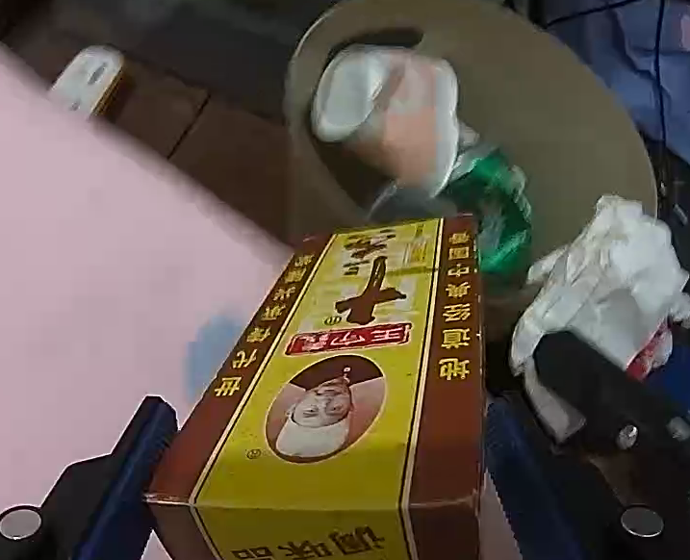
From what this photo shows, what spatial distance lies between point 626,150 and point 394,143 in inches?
5.68

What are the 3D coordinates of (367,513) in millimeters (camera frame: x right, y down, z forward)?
(3, 31, 75)

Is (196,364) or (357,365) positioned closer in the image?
(357,365)

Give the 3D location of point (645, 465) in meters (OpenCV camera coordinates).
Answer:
(0.073, 0.045, 0.125)

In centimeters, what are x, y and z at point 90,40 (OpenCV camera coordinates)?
(-25.0, -23.4, 50.9)

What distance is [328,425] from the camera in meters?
0.093

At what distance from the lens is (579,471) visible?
0.083m

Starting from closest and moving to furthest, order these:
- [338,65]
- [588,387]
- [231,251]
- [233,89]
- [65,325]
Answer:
1. [588,387]
2. [65,325]
3. [231,251]
4. [338,65]
5. [233,89]

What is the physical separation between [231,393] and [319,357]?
0.018 metres

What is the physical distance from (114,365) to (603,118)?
0.315 metres

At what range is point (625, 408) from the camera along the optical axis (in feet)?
0.441

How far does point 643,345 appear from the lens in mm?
154

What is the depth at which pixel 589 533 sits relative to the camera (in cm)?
7.0

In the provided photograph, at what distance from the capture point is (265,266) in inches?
7.87

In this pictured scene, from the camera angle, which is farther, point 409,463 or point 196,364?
point 196,364

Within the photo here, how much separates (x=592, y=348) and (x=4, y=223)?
0.196 metres

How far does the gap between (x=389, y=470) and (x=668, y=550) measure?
0.135 ft

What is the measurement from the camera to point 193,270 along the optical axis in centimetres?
19.4

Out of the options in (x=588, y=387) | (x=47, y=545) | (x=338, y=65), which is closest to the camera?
(x=47, y=545)

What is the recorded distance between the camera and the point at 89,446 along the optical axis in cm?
16.1

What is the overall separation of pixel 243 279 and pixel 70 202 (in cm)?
7.0

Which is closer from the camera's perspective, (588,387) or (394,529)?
(394,529)

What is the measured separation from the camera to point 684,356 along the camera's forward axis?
6.84 inches
